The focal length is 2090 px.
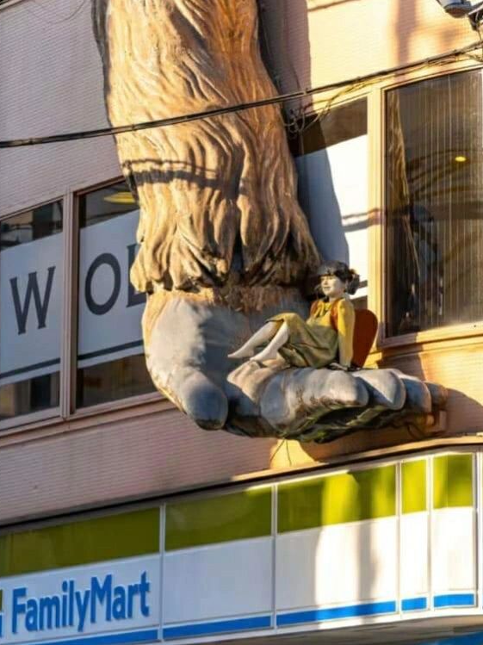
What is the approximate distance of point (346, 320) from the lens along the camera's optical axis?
16.1m

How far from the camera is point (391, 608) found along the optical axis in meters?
15.4

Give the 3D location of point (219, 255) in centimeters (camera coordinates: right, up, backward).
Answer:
(-17, 54, -1678)

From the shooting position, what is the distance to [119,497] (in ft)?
59.1

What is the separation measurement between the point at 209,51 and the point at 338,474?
3892 mm

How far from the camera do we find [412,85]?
54.7 ft

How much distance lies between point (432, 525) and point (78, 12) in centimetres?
703

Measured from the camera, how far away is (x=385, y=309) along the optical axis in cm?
1646

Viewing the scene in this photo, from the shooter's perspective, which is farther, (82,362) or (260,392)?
(82,362)

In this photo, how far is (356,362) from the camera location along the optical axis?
16122 millimetres

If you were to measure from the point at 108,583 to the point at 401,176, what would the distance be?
169 inches

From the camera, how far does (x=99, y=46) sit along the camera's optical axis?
18210 mm

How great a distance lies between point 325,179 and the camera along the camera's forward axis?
1734 cm

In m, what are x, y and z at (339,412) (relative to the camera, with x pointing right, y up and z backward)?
(0.74, -0.68, -15.65)

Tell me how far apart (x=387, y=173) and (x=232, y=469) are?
2.81m

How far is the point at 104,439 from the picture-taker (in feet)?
61.4

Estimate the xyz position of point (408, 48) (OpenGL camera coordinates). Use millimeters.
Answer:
(1338, 2193, -16716)

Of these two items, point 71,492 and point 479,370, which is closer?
point 479,370

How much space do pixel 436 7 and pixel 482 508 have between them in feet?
13.5

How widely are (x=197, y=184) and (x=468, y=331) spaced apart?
2653 millimetres
